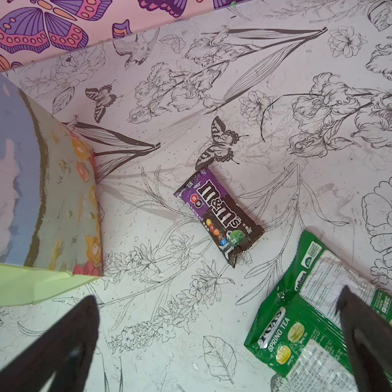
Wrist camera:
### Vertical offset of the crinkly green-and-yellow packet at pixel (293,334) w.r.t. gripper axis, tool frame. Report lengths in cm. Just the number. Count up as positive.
-15.1

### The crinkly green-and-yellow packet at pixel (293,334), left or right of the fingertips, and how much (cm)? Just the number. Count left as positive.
-7.3

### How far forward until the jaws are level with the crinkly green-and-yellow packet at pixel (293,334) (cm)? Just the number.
8.4

